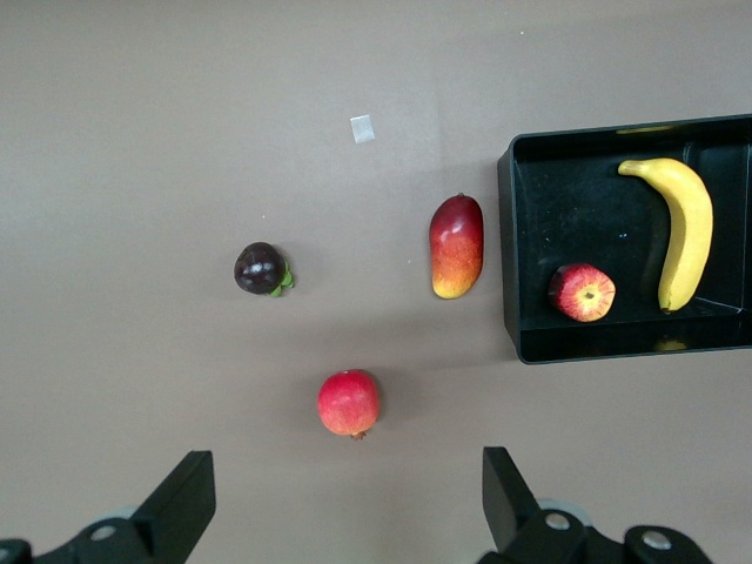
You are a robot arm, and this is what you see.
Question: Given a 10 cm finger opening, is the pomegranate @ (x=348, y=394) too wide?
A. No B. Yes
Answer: A

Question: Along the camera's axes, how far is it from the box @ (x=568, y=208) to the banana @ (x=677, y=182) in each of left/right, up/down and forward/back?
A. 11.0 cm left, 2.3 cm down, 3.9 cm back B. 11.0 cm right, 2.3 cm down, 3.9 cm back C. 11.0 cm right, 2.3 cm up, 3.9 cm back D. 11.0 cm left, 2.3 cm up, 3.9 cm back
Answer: C

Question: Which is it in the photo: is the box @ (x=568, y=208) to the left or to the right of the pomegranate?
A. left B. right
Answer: B

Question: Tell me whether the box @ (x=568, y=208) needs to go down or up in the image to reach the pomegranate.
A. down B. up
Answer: A

